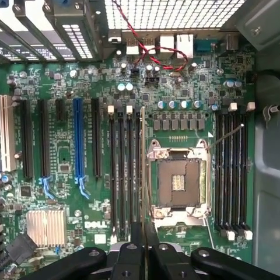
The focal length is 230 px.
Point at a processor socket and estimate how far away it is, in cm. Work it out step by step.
Position in the image: (179, 181)
Edge pixels: (178, 147), (181, 222)
Size in the image = sqrt((181 - 178)**2 + (222 - 147)**2) = 75 px
Real size ~ 8.8 cm
Distance from the camera = focal length * real size / size in the image = 230 * 8.8 / 75 = 27.0 cm
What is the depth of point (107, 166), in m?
0.277
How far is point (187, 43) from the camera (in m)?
0.238
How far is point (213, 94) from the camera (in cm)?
27.2
